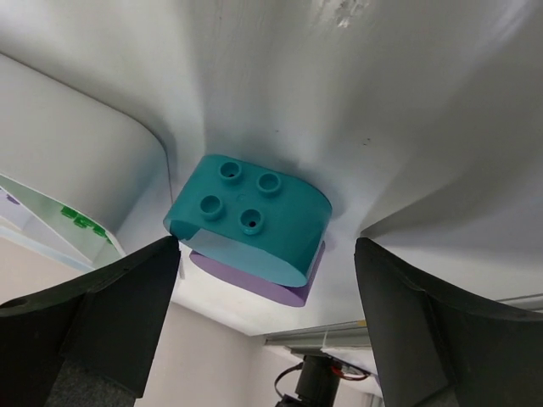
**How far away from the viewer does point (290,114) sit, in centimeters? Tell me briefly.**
The camera sees point (290,114) at a depth of 10.0 cm.

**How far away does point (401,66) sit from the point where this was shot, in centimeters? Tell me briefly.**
Measured from the camera, point (401,66) is 7.4 cm away.

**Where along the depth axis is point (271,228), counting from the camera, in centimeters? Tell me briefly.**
The depth of point (271,228) is 11.7 cm.

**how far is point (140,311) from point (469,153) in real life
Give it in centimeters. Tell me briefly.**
As the crow flies, point (469,153) to point (140,311) is 11.0 cm.

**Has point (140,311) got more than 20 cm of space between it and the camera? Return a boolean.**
False

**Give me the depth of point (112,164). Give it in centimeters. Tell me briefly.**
Point (112,164) sits 12.5 cm from the camera.

